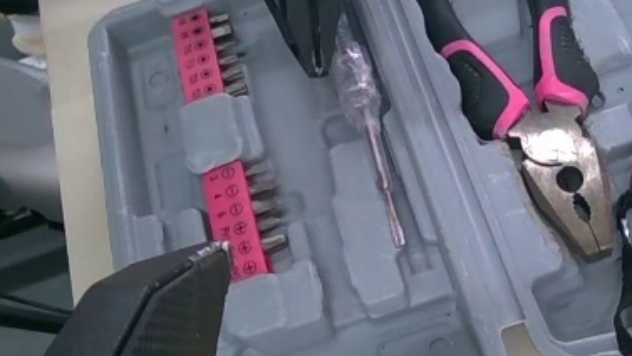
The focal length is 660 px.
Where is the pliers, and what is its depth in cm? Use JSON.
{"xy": [559, 158], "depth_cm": 22.8}
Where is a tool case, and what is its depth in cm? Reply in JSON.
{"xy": [367, 338], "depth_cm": 22.0}
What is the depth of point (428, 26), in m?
0.262
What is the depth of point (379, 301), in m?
0.219
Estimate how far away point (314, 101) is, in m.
0.261
